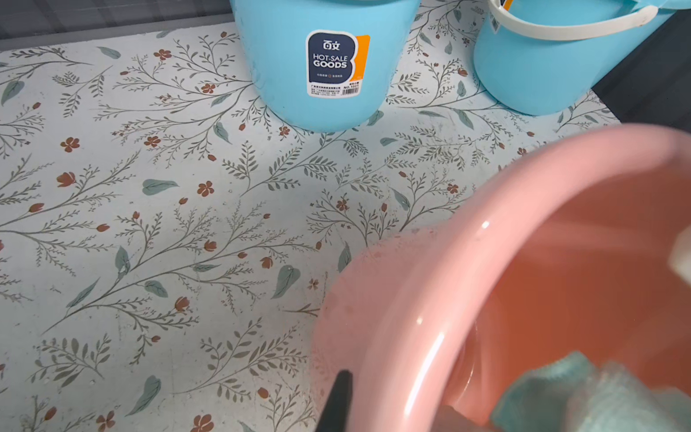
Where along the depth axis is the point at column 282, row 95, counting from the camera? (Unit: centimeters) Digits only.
31.0
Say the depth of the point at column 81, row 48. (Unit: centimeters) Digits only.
37.8
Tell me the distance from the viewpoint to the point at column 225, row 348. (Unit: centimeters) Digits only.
26.2
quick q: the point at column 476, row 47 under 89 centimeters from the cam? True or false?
True.
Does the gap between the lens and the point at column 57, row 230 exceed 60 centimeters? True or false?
False.
